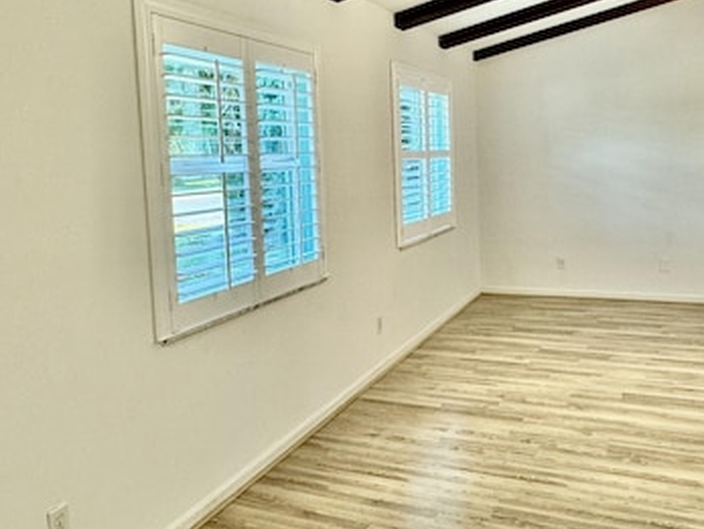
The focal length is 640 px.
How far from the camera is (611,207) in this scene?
611 cm

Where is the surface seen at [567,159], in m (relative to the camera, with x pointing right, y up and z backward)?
(2.12, 1.05, -6.22)

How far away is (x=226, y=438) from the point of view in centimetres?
282

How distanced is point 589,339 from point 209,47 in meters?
3.73

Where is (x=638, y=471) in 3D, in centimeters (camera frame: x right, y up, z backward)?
(128, -92, -294)

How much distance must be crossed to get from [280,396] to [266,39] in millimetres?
1717

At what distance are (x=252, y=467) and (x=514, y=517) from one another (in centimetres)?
117

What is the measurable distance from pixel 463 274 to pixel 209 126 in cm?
401

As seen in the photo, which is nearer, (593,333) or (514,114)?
(593,333)

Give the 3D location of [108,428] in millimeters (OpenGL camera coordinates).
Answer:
(-824, -550, -2208)

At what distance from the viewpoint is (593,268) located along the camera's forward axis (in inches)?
248

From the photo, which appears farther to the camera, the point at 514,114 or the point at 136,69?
the point at 514,114

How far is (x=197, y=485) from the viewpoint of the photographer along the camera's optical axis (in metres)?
2.67

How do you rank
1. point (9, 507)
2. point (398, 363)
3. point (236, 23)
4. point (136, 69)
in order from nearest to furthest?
point (9, 507), point (136, 69), point (236, 23), point (398, 363)

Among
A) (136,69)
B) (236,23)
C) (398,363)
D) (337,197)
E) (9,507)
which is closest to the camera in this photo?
(9,507)

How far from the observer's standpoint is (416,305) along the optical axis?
4.94m

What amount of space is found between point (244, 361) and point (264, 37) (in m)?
1.48

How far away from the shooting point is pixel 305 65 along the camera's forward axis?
3.23m

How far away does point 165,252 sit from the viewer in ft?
7.77

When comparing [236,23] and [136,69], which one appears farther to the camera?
[236,23]

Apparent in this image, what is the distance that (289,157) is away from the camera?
121 inches

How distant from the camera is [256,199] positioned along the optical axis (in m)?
2.84

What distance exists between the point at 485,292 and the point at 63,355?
5.22 meters
